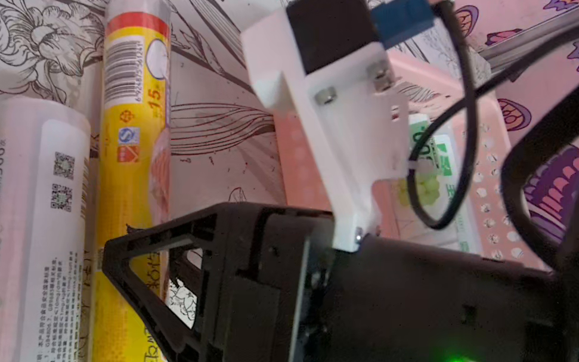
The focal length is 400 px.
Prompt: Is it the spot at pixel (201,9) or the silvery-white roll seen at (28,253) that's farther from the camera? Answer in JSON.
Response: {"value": "spot at pixel (201,9)"}

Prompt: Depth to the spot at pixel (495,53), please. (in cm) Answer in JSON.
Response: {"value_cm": 81.2}

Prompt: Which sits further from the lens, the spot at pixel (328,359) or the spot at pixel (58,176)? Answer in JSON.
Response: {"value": "spot at pixel (58,176)"}

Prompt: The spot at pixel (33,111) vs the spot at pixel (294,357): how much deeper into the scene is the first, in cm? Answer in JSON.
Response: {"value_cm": 3.0}

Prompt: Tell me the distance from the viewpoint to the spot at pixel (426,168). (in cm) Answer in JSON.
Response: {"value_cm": 41.0}

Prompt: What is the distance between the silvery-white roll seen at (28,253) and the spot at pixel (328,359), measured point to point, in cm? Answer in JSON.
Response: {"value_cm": 11.2}

